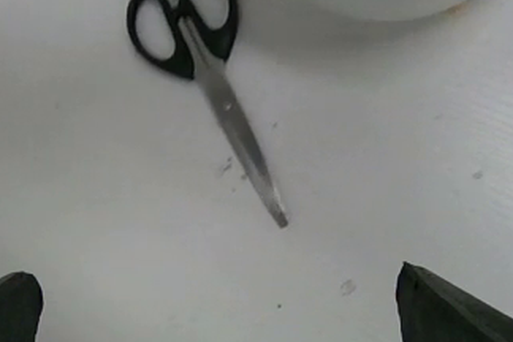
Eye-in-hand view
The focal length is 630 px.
Would moving the gripper 4 inches in its pointing direction leave it still before the scissors?
A. No
B. Yes
B
Left or right of the gripper: the scissors?
A. right
B. left
B
